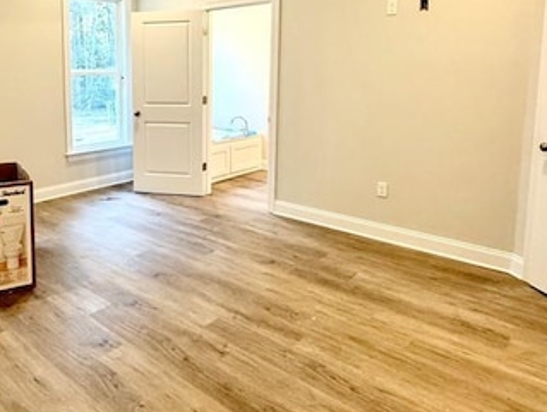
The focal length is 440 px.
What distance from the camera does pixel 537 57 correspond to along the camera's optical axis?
10.1 feet

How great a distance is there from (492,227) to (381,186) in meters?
0.77

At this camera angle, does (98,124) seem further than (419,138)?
Yes

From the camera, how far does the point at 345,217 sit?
410 centimetres

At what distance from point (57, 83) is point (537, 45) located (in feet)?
13.3

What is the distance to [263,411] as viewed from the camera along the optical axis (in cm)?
200

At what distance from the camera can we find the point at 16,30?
3.67m

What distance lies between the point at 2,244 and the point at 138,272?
907 mm

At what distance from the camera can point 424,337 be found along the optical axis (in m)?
2.67

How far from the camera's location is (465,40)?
129 inches

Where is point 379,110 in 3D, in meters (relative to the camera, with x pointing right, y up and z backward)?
(0.80, 0.79, -3.71)

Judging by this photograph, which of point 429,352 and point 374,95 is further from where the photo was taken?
point 374,95

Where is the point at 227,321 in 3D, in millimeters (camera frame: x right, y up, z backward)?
(-288, -611, -2589)

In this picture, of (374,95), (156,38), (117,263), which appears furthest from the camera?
(156,38)

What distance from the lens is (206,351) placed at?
2327mm

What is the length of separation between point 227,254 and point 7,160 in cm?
244

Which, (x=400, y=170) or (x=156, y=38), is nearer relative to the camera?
(x=400, y=170)

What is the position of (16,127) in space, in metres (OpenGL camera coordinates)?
(-2.56, 0.75, -3.92)

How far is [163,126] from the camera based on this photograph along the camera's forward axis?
476cm

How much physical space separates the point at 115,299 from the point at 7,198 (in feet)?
2.95

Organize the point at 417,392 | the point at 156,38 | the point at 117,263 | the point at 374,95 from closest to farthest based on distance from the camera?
the point at 417,392 → the point at 117,263 → the point at 374,95 → the point at 156,38

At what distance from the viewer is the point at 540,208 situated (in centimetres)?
320

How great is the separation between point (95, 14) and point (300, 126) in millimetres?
2710
